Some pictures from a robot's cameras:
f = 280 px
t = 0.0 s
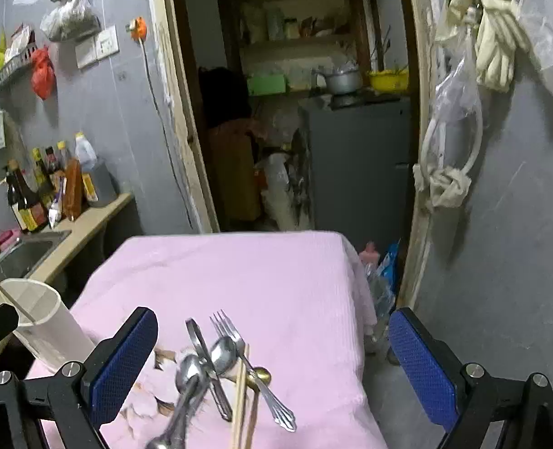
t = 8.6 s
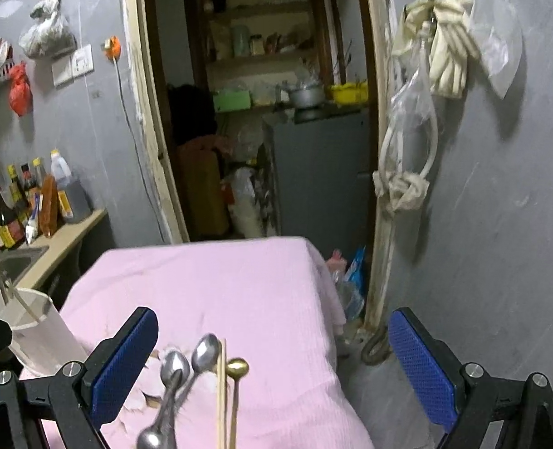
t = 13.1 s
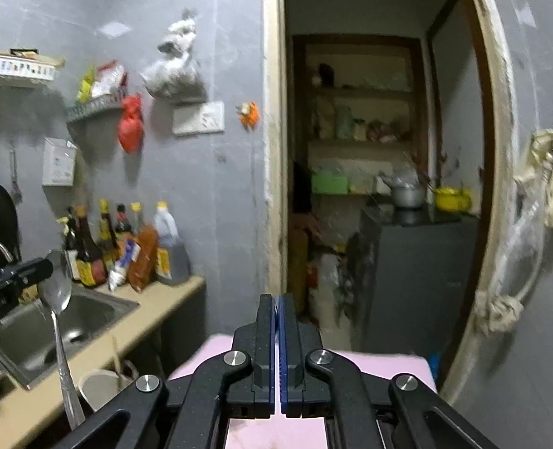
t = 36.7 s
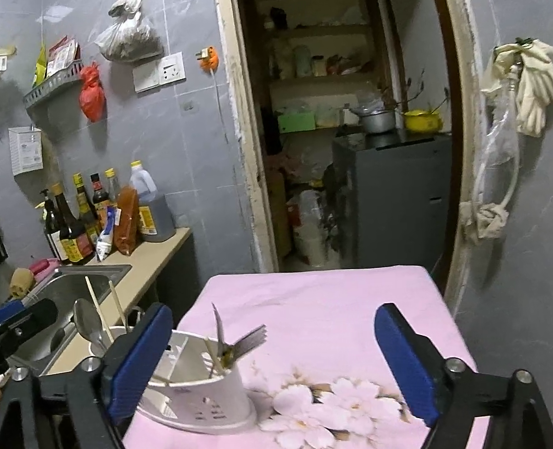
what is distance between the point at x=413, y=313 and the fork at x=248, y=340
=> Roughly 32.5 centimeters
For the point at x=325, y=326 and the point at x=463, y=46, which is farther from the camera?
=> The point at x=463, y=46
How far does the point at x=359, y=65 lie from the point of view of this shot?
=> Roughly 174.8 centimeters
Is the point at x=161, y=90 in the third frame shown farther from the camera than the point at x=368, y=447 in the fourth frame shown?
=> Yes
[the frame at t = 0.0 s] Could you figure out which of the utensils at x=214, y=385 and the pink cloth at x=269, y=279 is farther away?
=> The pink cloth
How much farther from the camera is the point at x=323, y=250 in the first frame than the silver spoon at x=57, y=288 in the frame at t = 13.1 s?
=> 28.9 centimeters
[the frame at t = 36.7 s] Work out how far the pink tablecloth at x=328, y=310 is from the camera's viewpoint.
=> Roughly 46.1 centimeters
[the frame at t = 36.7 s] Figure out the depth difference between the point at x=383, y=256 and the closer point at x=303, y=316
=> Roughly 83.4 centimeters
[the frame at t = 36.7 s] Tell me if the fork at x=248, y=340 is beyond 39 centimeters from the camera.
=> No
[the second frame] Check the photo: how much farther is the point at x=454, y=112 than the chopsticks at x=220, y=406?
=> Roughly 30.4 centimeters
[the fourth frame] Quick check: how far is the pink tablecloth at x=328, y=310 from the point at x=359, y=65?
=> Roughly 192.0 centimeters
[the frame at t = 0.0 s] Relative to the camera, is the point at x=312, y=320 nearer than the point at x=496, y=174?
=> Yes
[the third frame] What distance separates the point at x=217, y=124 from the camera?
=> Roughly 76.6 centimeters
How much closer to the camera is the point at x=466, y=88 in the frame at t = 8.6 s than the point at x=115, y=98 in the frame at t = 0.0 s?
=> 18.9 centimeters
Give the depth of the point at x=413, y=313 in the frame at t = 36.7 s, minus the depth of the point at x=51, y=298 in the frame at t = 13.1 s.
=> 24.8 centimeters
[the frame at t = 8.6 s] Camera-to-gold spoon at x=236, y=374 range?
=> Roughly 29.8 centimeters
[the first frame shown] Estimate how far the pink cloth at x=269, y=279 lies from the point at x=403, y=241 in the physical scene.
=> Roughly 77.3 centimeters
